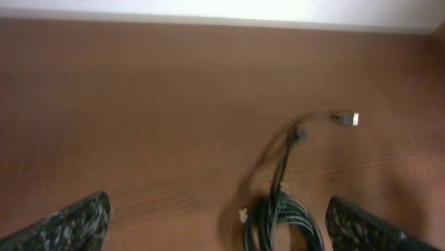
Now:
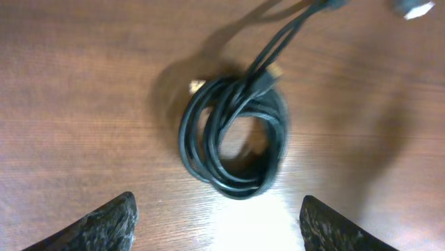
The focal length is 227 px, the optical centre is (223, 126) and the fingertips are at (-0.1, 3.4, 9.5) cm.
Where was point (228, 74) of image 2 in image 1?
[259, 198]
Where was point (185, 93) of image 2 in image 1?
[238, 221]
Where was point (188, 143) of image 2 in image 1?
out of view
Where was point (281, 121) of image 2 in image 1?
[307, 218]
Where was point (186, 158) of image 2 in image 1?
out of view
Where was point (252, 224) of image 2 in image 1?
out of view
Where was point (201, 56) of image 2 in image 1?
[239, 193]
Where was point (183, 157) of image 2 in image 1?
out of view
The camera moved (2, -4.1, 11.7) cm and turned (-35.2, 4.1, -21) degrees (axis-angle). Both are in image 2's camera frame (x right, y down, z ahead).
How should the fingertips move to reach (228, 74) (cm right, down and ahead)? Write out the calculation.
Match in image 1: (259, 198)
Lens distortion: small
Without the rotation = (259, 198) rotated by (35.2, -4.1, 21) degrees = (240, 62)
Disparity in x = 240 - 228 = 12 px
Pixels from centre = 240 - 223 = 17 px
Depth = (focal length * move right - pixels from centre * move ahead) / disparity = (227 * 2 - 17 * 11.7) / 12 = (454 - 198.9) / 12 = 255.1 / 12 = 21.3 cm
Right of the camera = (x - centre x) * depth / focal length = (228 - 223) * 21.3 / 227 = 0.5 cm
Down from the camera = (y - centre y) * depth / focal length = (74 - 126) * 21.3 / 227 = -4.9 cm
Offset = (right, down, depth) - fingertips = (0.5, -4.9, 21.3) - (-0.1, 3.4, 9.5) = (0.6, -8.3, 11.8) cm
Would closing now pinch that exact spot? no
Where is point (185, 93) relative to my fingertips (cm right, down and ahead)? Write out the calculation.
Match in image 1: (238, 221)
Lens distortion: small
Without the rotation = (238, 221) rotated by (35.2, -4.1, 21) degrees = (213, 75)
Disparity in x = 213 - 185 = 28 px
Pixels from centre = 213 - 223 = -10 px
Depth = (focal length * move right - pixels from centre * move ahead) / disparity = (227 * 2 - (-10) * 11.7) / 28 = (454 - (-117)) / 28 = 571 / 28 = 20.4 cm
Right of the camera = (x - centre x) * depth / focal length = (185 - 223) * 20.4 / 227 = -3.4 cm
Down from the camera = (y - centre y) * depth / focal length = (93 - 126) * 20.4 / 227 = -3.0 cm
Offset = (right, down, depth) - fingertips = (-3.4, -3.0, 20.4) - (-0.1, 3.4, 9.5) = (-3.3, -6.4, 10.9) cm
Would closing now pinch that exact spot? no
